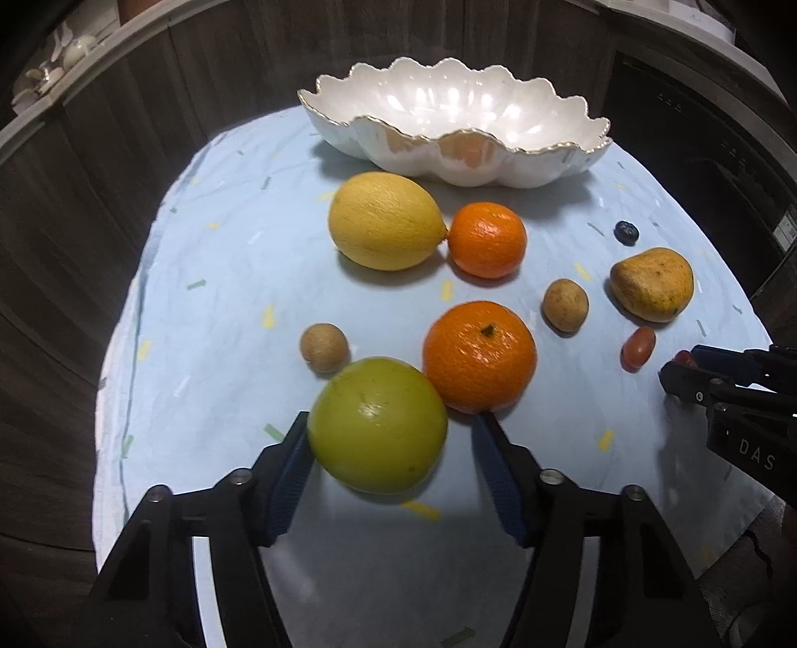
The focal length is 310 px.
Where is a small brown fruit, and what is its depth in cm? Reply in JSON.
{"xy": [324, 348], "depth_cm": 13.0}
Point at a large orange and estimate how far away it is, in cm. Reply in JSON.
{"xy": [479, 355], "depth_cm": 10.6}
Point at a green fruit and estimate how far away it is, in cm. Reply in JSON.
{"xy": [377, 425], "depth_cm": 8.6}
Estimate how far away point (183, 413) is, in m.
0.129
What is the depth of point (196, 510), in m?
0.060
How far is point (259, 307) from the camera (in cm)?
16.0
